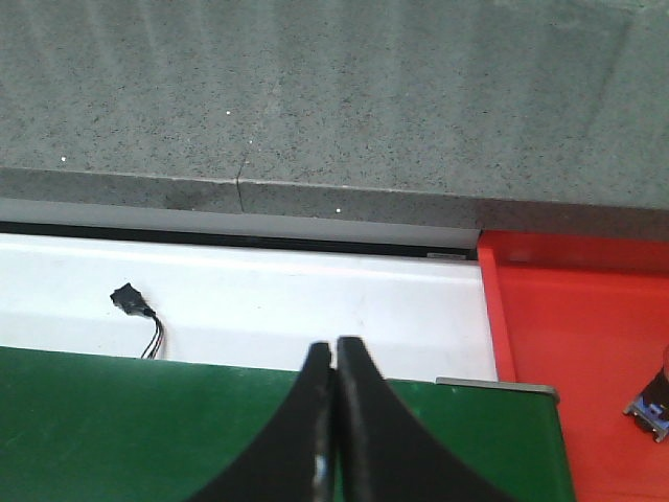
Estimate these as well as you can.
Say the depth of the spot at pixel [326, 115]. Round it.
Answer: 21 inches
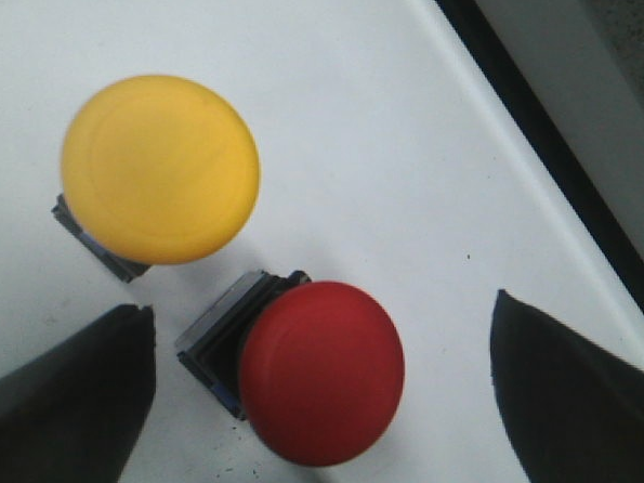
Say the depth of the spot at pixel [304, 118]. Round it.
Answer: 8 inches
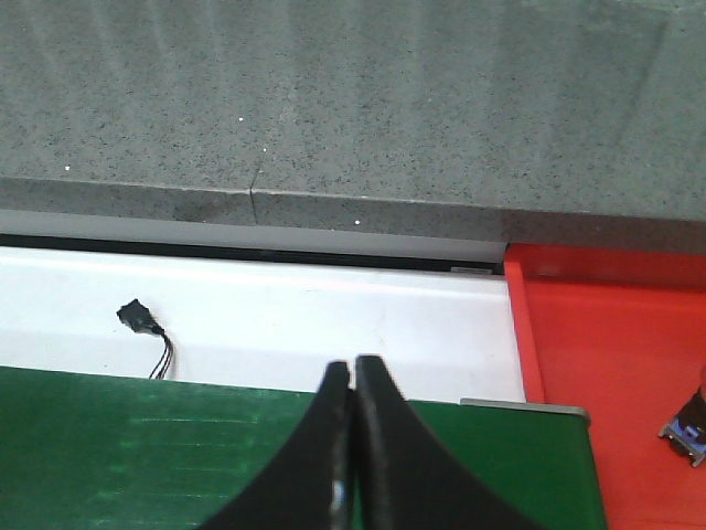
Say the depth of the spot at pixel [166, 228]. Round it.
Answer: 20 inches
